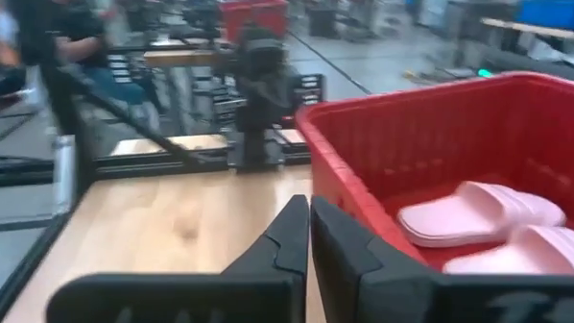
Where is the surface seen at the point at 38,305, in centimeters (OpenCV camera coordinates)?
(-33.4, 19.3, 41.3)

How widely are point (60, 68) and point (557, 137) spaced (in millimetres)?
867

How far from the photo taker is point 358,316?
6.4 centimetres

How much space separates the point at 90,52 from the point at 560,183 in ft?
7.45

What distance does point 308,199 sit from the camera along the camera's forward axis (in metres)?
0.62

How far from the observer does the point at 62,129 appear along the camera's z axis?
1.978ft

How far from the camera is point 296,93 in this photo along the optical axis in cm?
48.9

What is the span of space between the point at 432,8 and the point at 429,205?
5.09 meters

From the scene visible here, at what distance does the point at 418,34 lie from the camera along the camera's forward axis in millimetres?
5060

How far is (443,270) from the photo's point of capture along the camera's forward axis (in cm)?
44.8

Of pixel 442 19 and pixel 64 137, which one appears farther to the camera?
pixel 442 19

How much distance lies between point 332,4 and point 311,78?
526.3 cm

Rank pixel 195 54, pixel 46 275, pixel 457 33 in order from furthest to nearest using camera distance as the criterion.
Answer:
pixel 457 33, pixel 195 54, pixel 46 275

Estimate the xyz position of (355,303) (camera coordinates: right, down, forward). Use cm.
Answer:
(1.4, 2.9, 6.5)

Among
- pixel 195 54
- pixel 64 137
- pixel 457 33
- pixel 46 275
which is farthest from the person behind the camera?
pixel 457 33

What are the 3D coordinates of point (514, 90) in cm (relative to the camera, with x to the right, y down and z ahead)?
(40.6, -12.6, 55.7)

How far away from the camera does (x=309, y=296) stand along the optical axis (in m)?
0.43

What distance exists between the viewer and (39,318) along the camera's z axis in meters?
0.40

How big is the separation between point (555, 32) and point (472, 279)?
11.780 feet

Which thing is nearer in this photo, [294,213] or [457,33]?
[294,213]

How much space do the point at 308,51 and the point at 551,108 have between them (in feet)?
16.91

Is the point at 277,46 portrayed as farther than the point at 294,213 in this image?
Yes

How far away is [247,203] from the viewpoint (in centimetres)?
61.0
